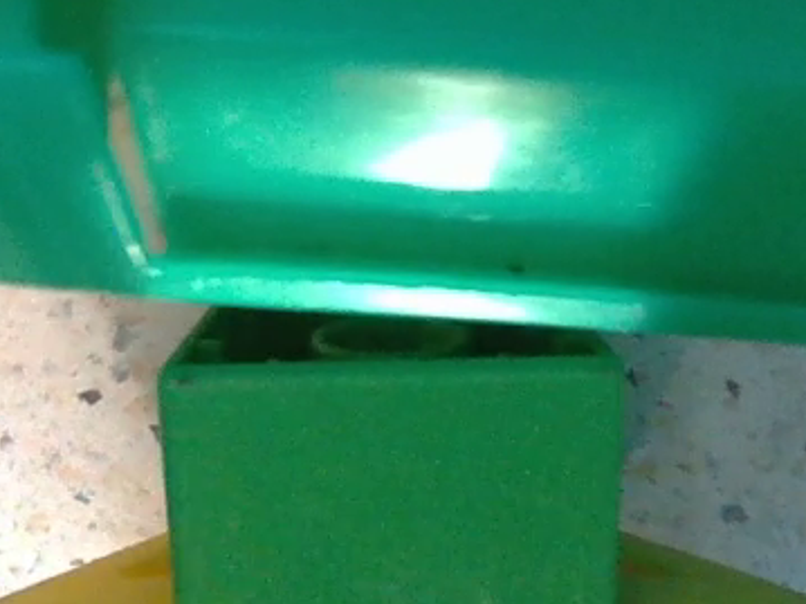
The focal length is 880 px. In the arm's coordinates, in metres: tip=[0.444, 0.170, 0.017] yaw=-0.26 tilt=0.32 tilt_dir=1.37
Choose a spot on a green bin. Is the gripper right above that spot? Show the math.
Green bin: at (562, 34)
Where the gripper would land: (398, 571)
Offset right in the picture ≈ 0.008 m
Offset up in the picture ≈ 0.051 m
Picture right, in the arm's axes = (cos(yaw), sin(yaw)) = (cos(-0.26), sin(-0.26)) = (0.966, -0.257)
Picture up, in the arm's axes = (-sin(yaw), cos(yaw)) = (0.257, 0.966)
Move = offset right * picture right + offset up * picture up = 0.008 * (0.966, -0.257) + 0.051 * (0.257, 0.966) = (0.021, 0.047) m
Target = tip + move = (0.444, 0.170) + (0.021, 0.047) = (0.465, 0.217) m
Distance to move = sqrt(0.021^2 + 0.047^2) = 0.051 m
Lined up (within 0.02 m)? 0.051 >= 0.02, so no
